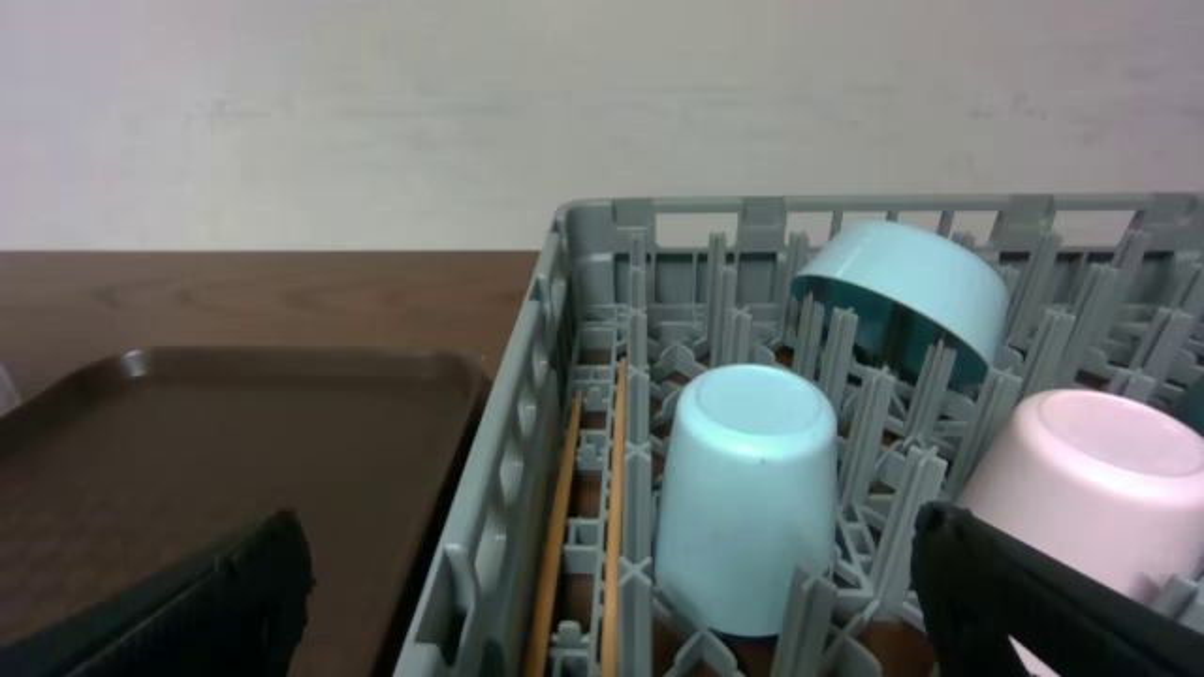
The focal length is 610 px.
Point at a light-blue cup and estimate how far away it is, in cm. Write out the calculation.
Position in the image: (922, 290)
Endpoints: (819, 253), (999, 343)
Span in the image = √((999 − 819)² + (343 − 253)²) = 201 px
True span ≈ 10.0 cm
Depth = focal length × true span ÷ span in the image = 610 × 10.0 ÷ 201 = 30.3 cm
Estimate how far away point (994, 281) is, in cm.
31.1
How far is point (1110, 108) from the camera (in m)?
0.515
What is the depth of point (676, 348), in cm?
42.0
